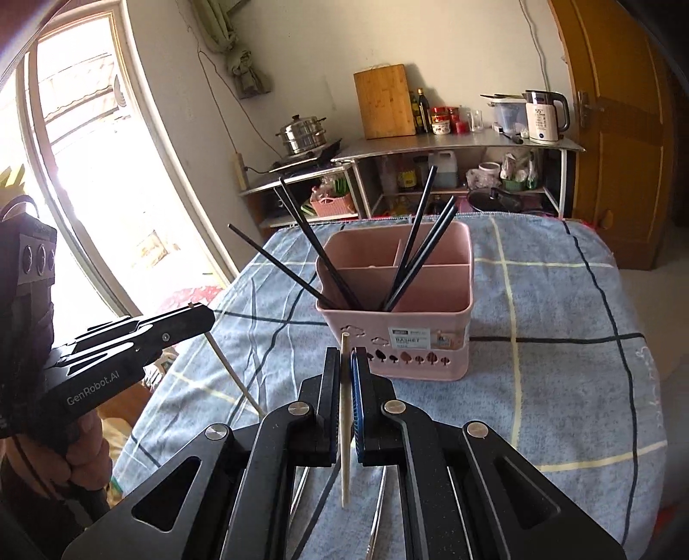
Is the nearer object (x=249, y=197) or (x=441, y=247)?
(x=441, y=247)

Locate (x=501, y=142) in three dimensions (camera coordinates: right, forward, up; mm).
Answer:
(678, 862, 630)

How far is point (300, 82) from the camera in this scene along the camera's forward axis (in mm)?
1303

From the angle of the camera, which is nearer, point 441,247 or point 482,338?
point 441,247

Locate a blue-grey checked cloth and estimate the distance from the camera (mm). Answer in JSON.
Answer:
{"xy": [560, 345], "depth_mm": 234}

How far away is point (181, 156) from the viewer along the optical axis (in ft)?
3.574

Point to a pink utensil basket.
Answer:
(401,302)

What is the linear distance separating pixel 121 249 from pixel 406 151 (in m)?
3.814

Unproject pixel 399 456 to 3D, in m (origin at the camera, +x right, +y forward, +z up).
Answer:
(0.016, 0.064, -0.048)

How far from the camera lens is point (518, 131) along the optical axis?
89.7 cm

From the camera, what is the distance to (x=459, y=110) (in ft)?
3.710

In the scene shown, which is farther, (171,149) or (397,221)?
(171,149)

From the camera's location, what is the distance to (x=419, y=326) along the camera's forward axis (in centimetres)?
22.5

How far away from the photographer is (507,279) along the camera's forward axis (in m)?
0.342

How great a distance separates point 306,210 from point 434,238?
4.533ft

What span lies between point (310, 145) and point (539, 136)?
1162mm

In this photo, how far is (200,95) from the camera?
1056 mm

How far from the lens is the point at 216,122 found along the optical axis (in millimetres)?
1204

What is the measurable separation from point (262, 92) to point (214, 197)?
820mm
